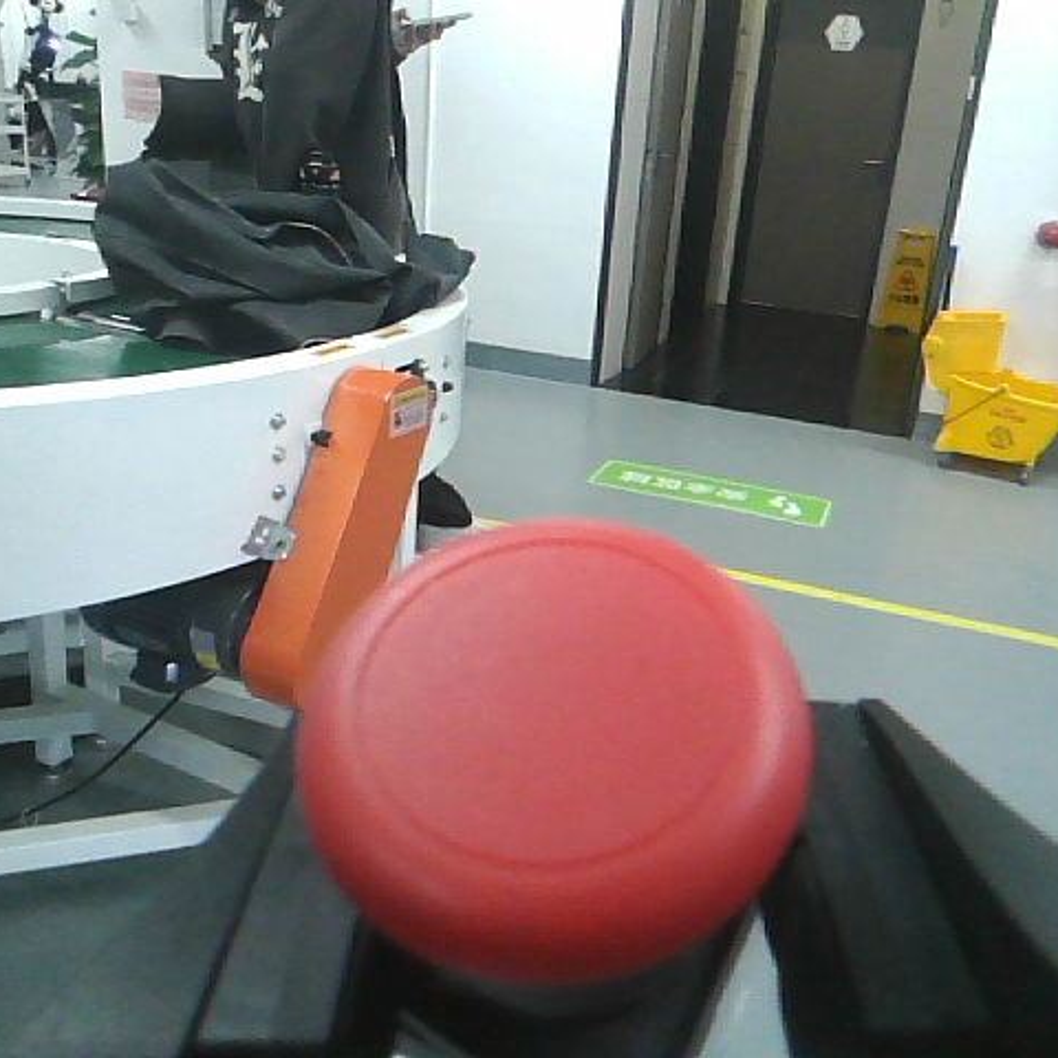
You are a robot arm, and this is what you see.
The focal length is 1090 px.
Hey, how wide's the red button?
[1] 1.3 cm
[2] 3.7 cm
[3] 2.2 cm
[4] 6.3 cm
Answer: 2
Where along the depth axis is the red button, counting from the camera?
[1] 7.4 cm
[2] 13.1 cm
[3] 41.1 cm
[4] 23.2 cm
Answer: 1
